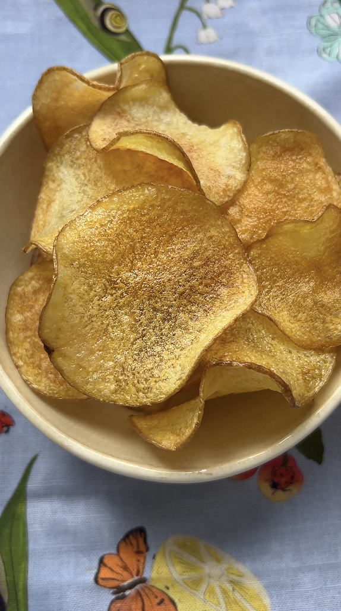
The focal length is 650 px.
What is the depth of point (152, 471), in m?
0.191
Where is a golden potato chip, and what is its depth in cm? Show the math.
Location: (144, 292)
Edges: (78, 388), (206, 199)
Size in the image = √((206 - 78)² + (388 - 199)²) = 228 px
Actual size ≈ 6.5 cm
Distance = focal length · actual size / size in the image = 650 · 6.5 / 228 = 18.5 cm
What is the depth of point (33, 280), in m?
0.206
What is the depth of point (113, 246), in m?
0.185
